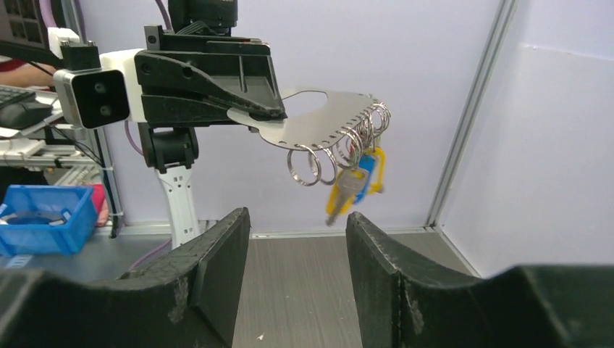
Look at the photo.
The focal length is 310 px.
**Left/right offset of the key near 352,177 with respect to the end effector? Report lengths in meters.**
Right: 0.04m

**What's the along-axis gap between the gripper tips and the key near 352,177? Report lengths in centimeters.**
About 7cm

